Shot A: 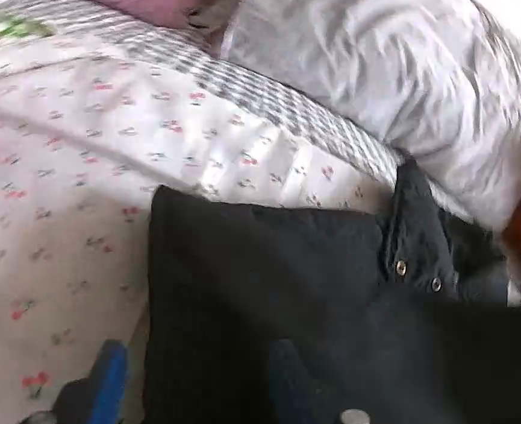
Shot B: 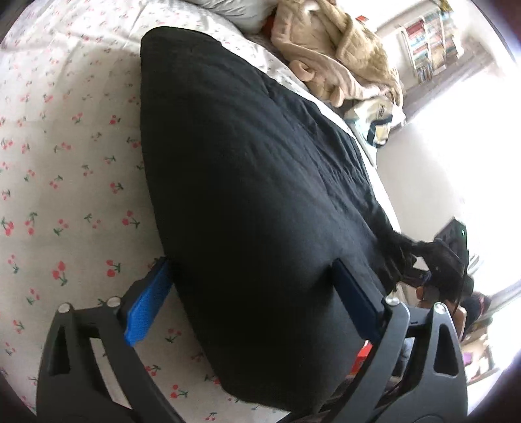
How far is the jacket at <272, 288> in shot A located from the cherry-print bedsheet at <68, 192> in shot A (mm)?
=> about 155 millimeters
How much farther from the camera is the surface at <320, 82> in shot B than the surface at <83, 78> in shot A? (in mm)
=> 188 millimeters
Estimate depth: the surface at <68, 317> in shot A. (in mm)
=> about 177 millimeters
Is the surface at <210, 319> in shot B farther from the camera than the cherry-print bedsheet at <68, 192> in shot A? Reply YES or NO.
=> NO
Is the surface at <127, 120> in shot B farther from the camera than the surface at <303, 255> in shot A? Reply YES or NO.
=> NO
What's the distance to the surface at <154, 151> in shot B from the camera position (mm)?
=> about 122 millimeters
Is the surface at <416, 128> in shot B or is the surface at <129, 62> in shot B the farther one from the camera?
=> the surface at <416, 128> in shot B
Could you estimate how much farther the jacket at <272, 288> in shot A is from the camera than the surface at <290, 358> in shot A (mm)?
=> about 120 millimeters
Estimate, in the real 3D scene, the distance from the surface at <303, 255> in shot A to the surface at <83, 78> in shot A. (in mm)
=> about 247 millimeters
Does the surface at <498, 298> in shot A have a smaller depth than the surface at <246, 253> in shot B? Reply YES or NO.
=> NO
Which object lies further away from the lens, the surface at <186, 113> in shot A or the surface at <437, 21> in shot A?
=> the surface at <437, 21> in shot A
